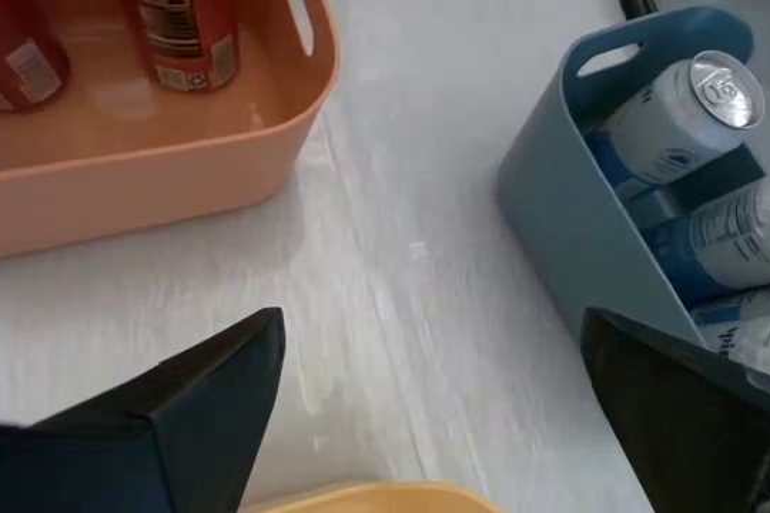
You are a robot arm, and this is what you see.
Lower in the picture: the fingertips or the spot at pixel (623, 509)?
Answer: the spot at pixel (623, 509)
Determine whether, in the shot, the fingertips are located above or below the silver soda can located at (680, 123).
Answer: below
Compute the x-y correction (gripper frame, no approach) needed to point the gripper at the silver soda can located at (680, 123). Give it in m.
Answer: 0.162 m to the right, then 0.035 m up
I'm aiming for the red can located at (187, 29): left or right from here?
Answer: left
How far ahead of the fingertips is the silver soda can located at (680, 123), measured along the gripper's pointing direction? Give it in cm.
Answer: 19.8 cm
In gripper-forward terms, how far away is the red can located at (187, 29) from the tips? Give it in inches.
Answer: 7.9 in
